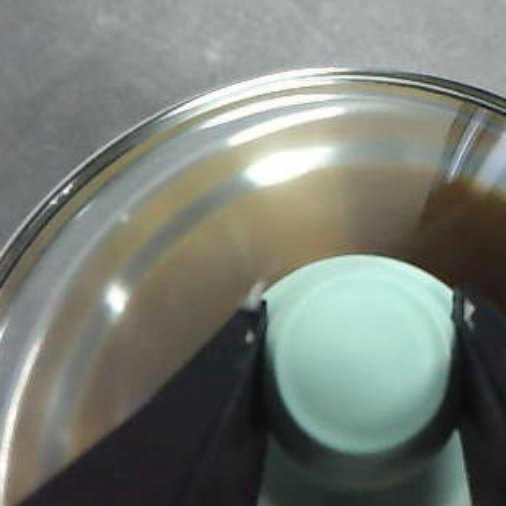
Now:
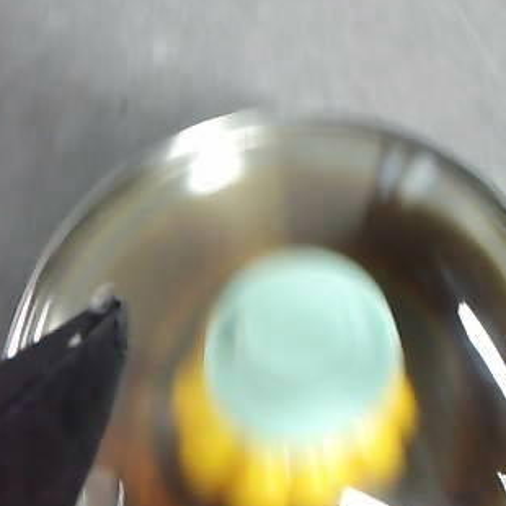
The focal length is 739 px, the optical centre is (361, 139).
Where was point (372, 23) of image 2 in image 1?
[447, 24]
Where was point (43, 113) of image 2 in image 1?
[87, 118]
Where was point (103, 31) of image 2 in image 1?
[154, 33]
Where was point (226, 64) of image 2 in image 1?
[285, 67]
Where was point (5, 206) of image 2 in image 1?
hidden
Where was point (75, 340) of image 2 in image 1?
on the gripper
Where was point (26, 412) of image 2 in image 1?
on the gripper
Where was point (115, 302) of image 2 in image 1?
on the gripper
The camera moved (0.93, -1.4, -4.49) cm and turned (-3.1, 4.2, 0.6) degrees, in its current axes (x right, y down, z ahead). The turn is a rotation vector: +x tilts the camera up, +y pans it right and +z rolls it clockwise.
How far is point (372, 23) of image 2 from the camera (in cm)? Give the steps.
In image 1: (447, 24)
Lens distortion: small
Corrected for the turn = (447, 24) rotated by (3.1, -4.2, -0.6) degrees = (392, -17)
Shift in y = -17 - 23 = -40 px
Pixels from centre = -17 - 139 = -156 px
Depth = (focal length * move down - pixels from centre * move ahead) / shift = (739 * (-1.4) - (-156) * (-4.49)) / (-40) = (-1034.6 - 700.44) / (-40) = -1735.04 / (-40) = 43.4 cm
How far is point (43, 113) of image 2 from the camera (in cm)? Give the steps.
In image 1: (87, 118)
Lens distortion: small
Corrected for the turn = (87, 118) rotated by (3.1, -4.2, -0.6) degrees = (22, 80)
Shift in y = 80 - 113 = -33 px
Pixels from centre = 80 - 139 = -59 px
Depth = (focal length * move down - pixels from centre * move ahead) / shift = (739 * (-1.4) - (-59) * (-4.49)) / (-33) = (-1034.6 - 264.91) / (-33) = -1299.51 / (-33) = 39.4 cm
